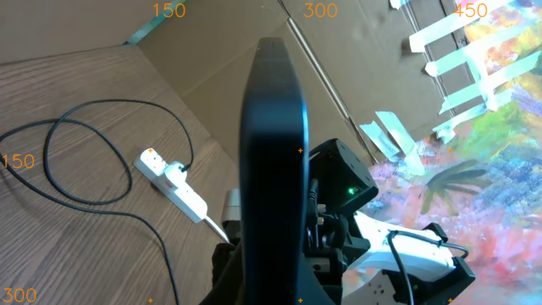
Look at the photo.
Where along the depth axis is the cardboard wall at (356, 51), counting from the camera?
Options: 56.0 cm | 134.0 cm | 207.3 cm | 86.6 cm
86.6 cm
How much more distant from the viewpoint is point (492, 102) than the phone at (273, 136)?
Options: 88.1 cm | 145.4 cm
88.1 cm
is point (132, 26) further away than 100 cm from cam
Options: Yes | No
No
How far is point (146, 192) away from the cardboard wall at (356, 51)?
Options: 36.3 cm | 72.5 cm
72.5 cm
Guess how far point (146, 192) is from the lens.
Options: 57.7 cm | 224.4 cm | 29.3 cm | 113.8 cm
57.7 cm
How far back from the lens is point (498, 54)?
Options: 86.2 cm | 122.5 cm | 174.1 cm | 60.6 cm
86.2 cm
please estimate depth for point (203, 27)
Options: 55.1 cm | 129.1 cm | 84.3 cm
84.3 cm
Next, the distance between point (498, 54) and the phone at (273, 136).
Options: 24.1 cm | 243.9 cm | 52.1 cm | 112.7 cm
112.7 cm
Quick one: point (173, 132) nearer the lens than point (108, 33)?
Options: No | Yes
No
